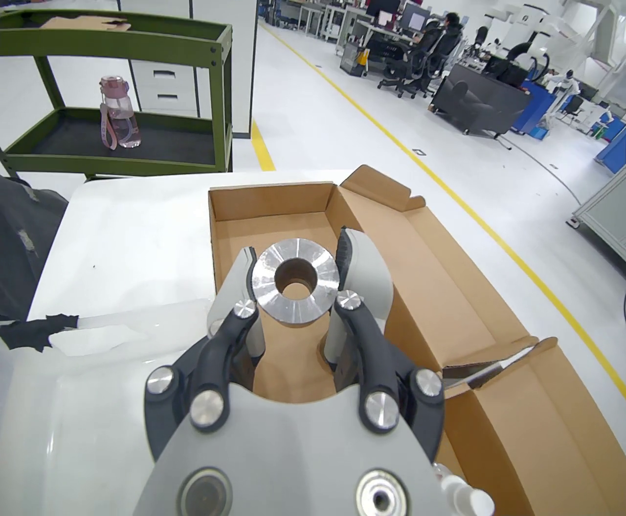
In this image, the depth of the spot at pixel column 474, row 100 is roughly 2.6 meters.
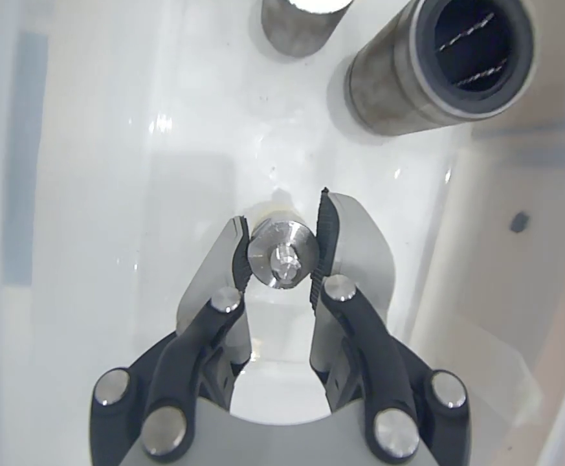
In this image, the depth of the spot at pixel column 424, row 98 is roughly 0.1 meters.
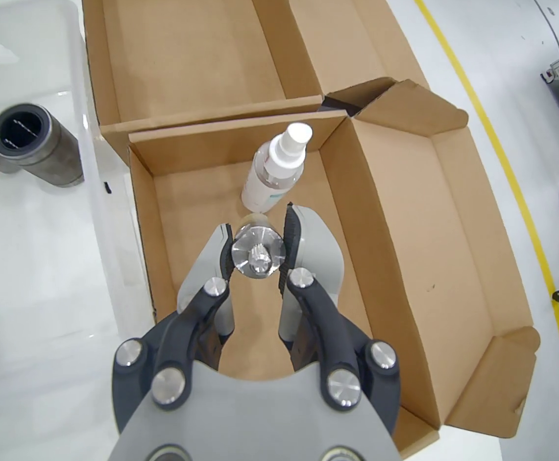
In this image, the depth of the spot at pixel column 477, row 50 is roughly 1.5 meters.
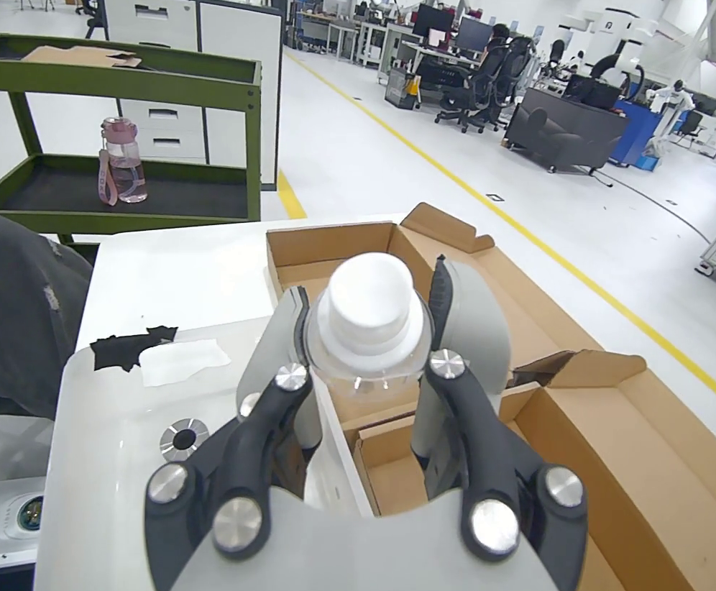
In this image, the depth of the silver disc at column 183, row 438 is roughly 0.3 meters.
